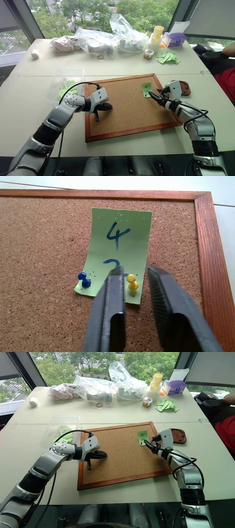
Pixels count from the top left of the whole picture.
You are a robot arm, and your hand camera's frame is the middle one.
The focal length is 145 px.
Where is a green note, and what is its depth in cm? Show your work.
Pixel: (117, 255)
Endpoints: (87, 249), (146, 258)
Span in the image = √((146 - 87)² + (258 - 249)²) = 60 px
Real span ≈ 5.3 cm
Depth = focal length · real span / span in the image = 145 · 5.3 / 60 = 12.8 cm
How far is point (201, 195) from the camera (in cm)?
15.9
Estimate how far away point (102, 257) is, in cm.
12.6
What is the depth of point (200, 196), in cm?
15.8
